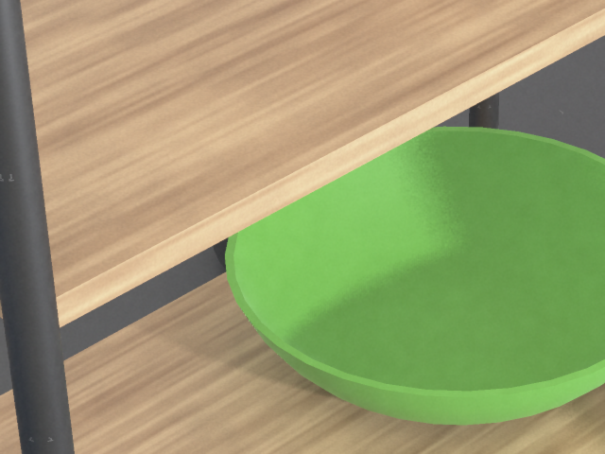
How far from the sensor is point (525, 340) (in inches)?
29.88

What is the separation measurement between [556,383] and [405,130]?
17.1cm

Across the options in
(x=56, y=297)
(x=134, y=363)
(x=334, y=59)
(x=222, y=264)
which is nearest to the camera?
(x=56, y=297)

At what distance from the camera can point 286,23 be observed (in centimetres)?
57.0

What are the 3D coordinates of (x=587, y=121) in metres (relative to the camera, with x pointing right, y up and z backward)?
(0.165, 0.061, -1.255)

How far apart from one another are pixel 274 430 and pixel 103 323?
0.39 m

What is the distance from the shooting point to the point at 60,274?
0.48 m

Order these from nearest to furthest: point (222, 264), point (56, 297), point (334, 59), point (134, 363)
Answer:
1. point (56, 297)
2. point (334, 59)
3. point (134, 363)
4. point (222, 264)

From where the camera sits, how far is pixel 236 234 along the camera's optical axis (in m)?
0.75

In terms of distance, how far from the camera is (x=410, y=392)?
677 millimetres

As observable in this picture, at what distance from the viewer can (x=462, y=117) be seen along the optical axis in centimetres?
126.2

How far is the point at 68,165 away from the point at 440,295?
0.29m

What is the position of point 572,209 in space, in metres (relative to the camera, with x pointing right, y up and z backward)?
(0.098, 0.006, -0.788)

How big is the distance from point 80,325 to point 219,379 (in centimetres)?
36.7

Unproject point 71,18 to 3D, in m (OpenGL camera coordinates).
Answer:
(-0.061, 0.055, -0.576)

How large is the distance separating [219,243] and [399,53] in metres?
0.59

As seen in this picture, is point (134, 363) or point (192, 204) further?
point (134, 363)

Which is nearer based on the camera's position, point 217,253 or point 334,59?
point 334,59

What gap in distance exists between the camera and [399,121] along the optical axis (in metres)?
0.53

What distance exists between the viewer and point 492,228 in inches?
31.44

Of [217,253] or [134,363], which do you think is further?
[217,253]

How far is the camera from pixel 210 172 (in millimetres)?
513

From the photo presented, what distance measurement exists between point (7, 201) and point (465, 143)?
0.38m
